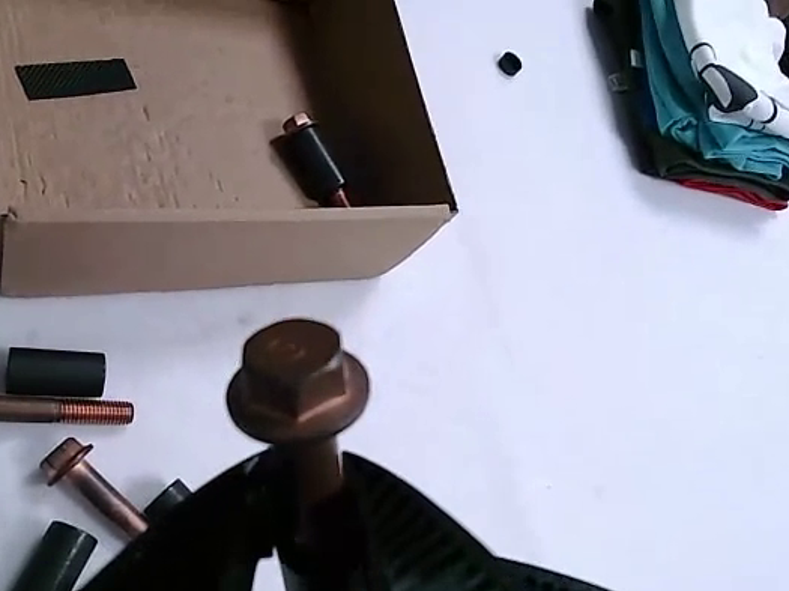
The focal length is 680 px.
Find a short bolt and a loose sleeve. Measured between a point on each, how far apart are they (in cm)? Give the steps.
Short bolt: pixel (96, 481), depth ≈ 25.2 cm
Loose sleeve: pixel (56, 372), depth ≈ 25.4 cm
Offset in the image plane ≈ 4.4 cm
Depth offset = 25.4 - 25.2 = 0.2 cm
Distance = √(offset in the image plane² + depth offset²) = √(4.4² + 0.2²) = 4.4 cm
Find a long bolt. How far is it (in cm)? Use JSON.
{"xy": [20, 408], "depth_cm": 24.8}
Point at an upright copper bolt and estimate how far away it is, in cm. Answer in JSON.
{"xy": [299, 387], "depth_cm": 10.6}
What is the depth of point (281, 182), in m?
0.347
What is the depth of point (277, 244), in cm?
28.1
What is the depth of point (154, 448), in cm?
27.7
